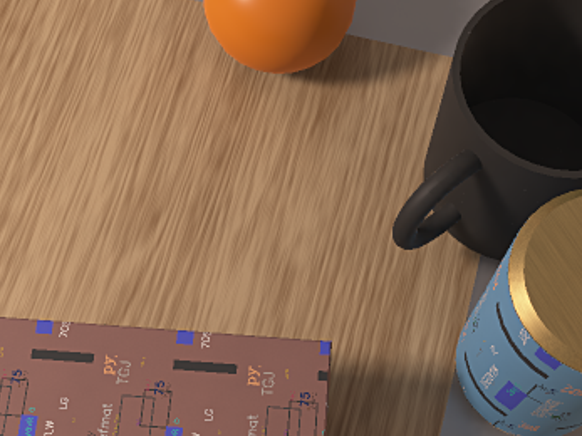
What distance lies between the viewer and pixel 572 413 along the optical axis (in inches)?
13.82

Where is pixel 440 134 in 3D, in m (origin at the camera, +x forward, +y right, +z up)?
(0.405, 0.063, 0.035)

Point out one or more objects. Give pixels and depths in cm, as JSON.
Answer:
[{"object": "mug", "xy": [542, 106], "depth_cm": 46.6}]

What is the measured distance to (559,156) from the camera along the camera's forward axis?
0.456 m

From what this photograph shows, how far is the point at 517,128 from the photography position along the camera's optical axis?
18.18 inches

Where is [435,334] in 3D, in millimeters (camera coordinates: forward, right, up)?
(427, 65, -52)

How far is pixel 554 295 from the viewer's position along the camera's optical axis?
30.6cm

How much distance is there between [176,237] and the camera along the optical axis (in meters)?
0.447

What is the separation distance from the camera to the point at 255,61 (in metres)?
0.445

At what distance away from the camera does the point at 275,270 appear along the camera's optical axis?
0.440 m

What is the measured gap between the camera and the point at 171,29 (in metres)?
0.490
